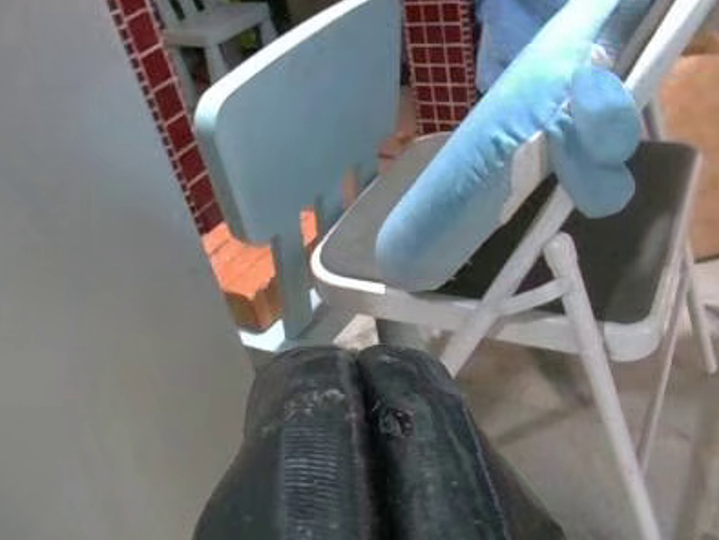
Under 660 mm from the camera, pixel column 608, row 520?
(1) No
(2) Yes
1
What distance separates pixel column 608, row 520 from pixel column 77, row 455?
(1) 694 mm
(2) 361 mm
1
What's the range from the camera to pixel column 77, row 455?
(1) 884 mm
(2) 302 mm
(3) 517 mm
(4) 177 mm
3
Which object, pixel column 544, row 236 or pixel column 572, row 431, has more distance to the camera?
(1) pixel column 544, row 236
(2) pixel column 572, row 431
2
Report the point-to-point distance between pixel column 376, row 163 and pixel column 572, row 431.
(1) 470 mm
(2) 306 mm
1
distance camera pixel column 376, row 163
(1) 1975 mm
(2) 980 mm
2
